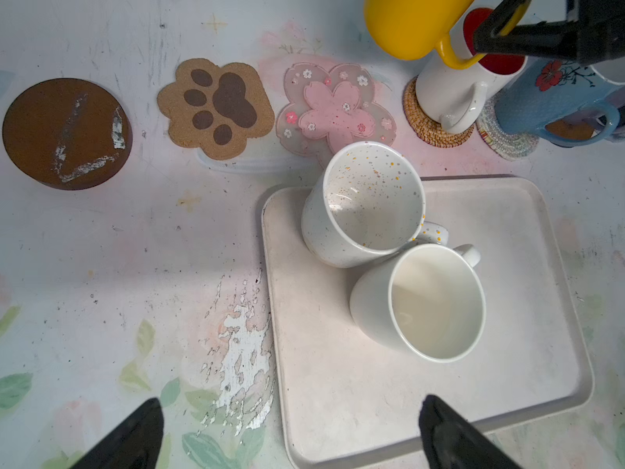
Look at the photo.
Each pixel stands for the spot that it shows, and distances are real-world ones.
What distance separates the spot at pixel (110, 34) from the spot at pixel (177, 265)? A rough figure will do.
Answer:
Roughly 256 mm
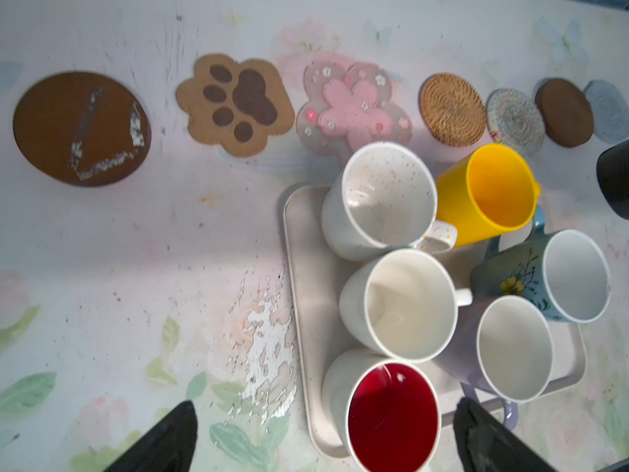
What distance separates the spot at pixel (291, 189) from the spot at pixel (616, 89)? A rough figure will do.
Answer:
Roughly 623 mm
